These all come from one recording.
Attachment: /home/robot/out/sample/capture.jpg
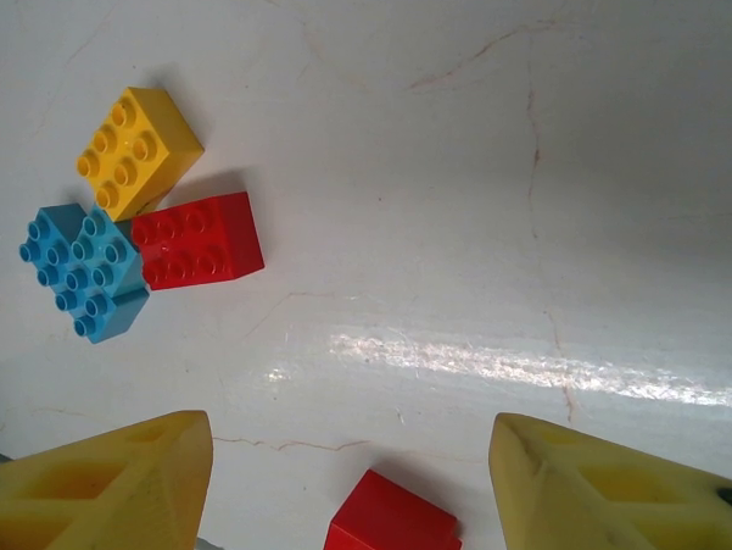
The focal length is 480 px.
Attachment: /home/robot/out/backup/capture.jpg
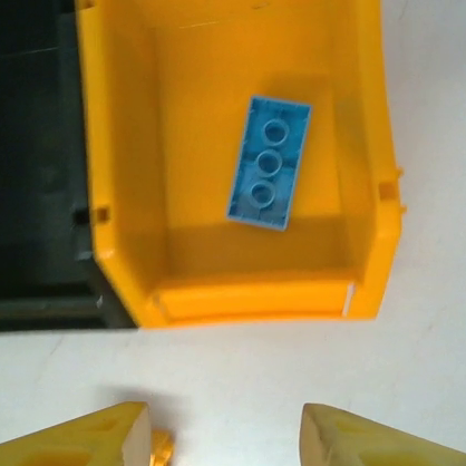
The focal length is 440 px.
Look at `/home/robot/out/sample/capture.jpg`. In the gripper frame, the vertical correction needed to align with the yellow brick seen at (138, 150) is 2.9 cm up.
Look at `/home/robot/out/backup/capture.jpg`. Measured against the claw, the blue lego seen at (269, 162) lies right.
